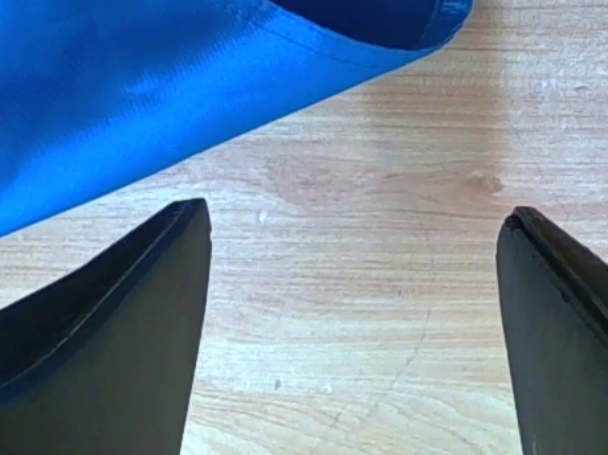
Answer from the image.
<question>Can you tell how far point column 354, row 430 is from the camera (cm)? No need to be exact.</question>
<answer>26 centimeters</answer>
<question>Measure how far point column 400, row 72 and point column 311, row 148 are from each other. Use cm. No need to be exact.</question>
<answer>3 centimeters</answer>
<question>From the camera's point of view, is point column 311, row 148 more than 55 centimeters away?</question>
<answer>no</answer>
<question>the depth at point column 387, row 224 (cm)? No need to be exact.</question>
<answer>23 centimeters</answer>
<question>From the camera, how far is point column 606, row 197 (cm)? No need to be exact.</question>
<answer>22 centimeters</answer>
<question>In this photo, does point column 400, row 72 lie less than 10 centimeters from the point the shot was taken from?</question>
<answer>no</answer>
